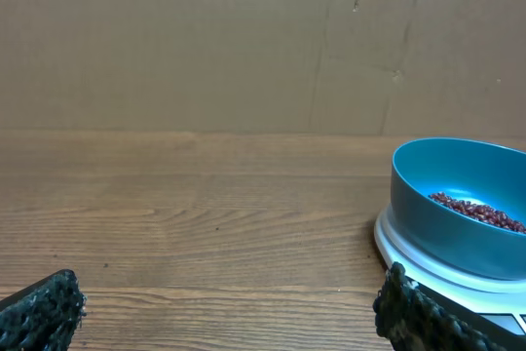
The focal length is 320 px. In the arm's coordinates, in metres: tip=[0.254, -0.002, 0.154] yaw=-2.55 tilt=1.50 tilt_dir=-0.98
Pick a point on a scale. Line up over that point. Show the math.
Scale: pixel (509, 301)
Where the gripper would land: below the image
Gap right in the image ≈ 0.239 m
Gap up in the image ≈ 0.113 m
Image right, in the arm's axes = (cos(yaw), sin(yaw)) = (cos(-2.55), sin(-2.55)) = (-0.830, -0.558)
Image up, in the arm's axes = (-sin(yaw), cos(yaw)) = (0.558, -0.830)
Move = gap right × image right + gap up × image up = 0.239 × (-0.830, -0.558) + 0.113 × (0.558, -0.830) = (-0.135, -0.227) m
Target = tip + move = (0.254, -0.002) + (-0.135, -0.227) = (0.119, -0.229) m
Distance to move = √((-0.135)² + (-0.227)²) = 0.264 m
Already lined up (within 0.02 m)? 0.264 ≥ 0.02, so no
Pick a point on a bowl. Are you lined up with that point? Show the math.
Bowl: pixel (485, 174)
Where the gripper would land: below the image
Gap right in the image ≈ 0.279 m
Gap up in the image ≈ 0.239 m
Image right, in the arm's axes = (cos(yaw), sin(yaw)) = (cos(-2.55), sin(-2.55)) = (-0.830, -0.558)
Image up, in the arm's axes = (-sin(yaw), cos(yaw)) = (0.558, -0.830)
Move = gap right × image right + gap up × image up = 0.279 × (-0.830, -0.558) + 0.239 × (0.558, -0.830) = (-0.098, -0.354) m
Target = tip + move = (0.254, -0.002) + (-0.098, -0.354) = (0.156, -0.356) m
Distance to move = √((-0.098)² + (-0.354)²) = 0.367 m
Lined up (within 0.02 m)? 0.367 ≥ 0.02, so no
